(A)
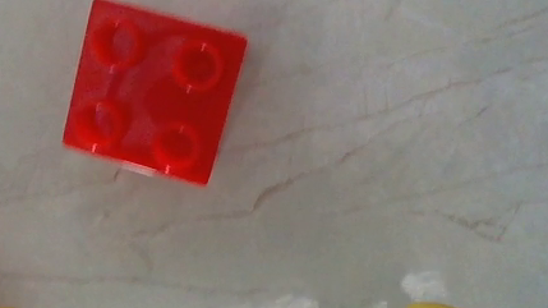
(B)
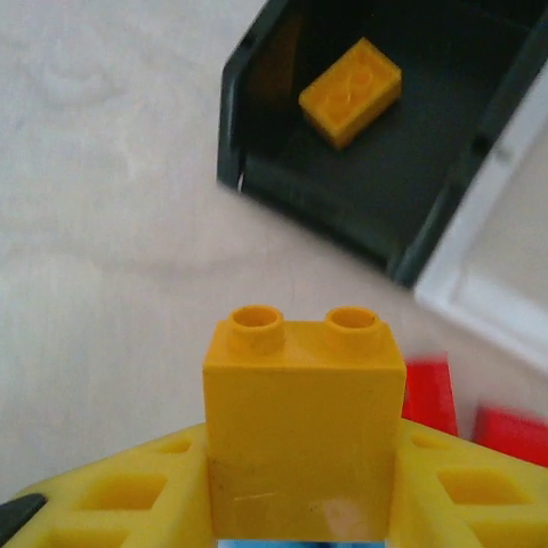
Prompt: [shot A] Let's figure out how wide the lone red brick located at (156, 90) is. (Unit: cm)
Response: Around 3.1 centimeters.

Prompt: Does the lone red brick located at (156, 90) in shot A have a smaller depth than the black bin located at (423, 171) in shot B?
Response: Yes.

